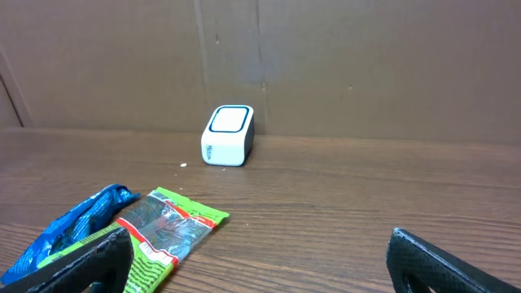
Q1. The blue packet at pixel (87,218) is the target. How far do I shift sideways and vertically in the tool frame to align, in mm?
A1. left by 231, down by 165

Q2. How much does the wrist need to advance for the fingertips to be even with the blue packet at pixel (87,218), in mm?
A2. 207

